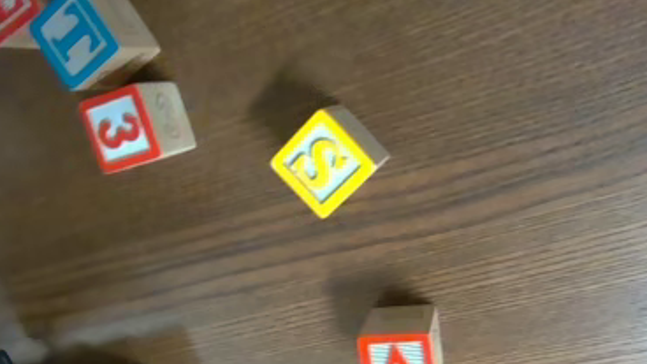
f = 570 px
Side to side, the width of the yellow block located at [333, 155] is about 3.7 cm.
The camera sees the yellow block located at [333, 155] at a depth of 21.5 cm.
